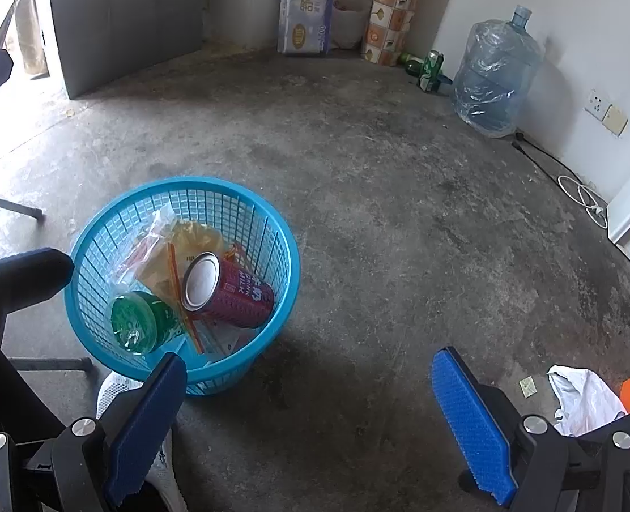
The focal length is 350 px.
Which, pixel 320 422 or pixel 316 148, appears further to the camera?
pixel 316 148

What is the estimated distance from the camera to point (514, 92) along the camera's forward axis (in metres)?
0.895

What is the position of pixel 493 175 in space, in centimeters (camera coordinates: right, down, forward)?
(50.4, -22.7, 87.3)

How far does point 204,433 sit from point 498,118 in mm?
1175

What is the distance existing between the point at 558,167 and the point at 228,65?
1.213 metres

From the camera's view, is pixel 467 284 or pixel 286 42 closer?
pixel 467 284

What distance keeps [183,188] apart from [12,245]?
1.534 feet

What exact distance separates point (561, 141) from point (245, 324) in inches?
50.39

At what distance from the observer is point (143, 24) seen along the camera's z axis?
824 millimetres

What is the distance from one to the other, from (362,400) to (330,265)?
0.234 meters

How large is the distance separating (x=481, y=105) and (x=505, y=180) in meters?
0.298

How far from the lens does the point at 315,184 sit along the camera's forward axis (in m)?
0.716

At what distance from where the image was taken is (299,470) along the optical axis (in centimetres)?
39.4

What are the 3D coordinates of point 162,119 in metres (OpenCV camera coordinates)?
(-0.387, -0.353, 0.786)

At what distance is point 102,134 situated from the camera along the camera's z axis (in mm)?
724

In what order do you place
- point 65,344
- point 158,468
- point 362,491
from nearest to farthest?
point 158,468, point 362,491, point 65,344

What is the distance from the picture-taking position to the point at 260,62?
3.452 feet

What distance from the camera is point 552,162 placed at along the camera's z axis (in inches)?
40.38

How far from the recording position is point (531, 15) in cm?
81.9

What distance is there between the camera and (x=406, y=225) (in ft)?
2.258

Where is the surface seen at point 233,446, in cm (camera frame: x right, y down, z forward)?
(-10.5, 24.9, 39.9)

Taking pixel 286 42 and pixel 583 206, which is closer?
pixel 583 206

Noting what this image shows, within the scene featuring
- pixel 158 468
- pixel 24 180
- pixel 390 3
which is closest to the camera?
pixel 158 468
